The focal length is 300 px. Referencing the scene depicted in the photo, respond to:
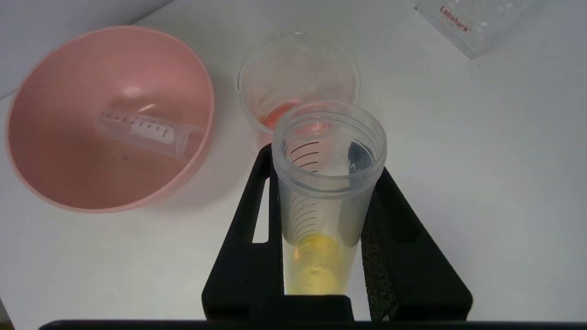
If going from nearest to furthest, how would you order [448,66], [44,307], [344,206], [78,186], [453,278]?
[453,278], [344,206], [78,186], [44,307], [448,66]

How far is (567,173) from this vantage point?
0.28m

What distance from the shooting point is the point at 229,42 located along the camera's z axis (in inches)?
12.65

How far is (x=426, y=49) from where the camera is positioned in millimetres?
320

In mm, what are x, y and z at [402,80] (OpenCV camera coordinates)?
(118, -86, 310)

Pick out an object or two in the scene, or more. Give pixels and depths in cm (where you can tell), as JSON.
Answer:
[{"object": "beaker", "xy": [297, 78]}, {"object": "emptied clear tube", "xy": [146, 133]}, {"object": "pink bowl", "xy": [55, 151], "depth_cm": 23.5}]

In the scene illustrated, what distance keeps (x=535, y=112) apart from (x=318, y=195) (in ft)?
1.08

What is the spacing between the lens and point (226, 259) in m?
0.07

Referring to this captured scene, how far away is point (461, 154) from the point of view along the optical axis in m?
0.29

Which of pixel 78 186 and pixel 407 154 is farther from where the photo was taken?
pixel 407 154

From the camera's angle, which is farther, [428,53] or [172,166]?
[428,53]

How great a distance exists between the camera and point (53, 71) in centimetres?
23.2

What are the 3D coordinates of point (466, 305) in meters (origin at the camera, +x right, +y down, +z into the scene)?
(0.037, 0.030, 0.062)

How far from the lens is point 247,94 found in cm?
21.2

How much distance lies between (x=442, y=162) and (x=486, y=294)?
122mm

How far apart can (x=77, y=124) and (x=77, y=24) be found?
11.0 centimetres

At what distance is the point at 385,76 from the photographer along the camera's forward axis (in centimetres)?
31.1

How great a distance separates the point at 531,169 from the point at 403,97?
14.0 cm
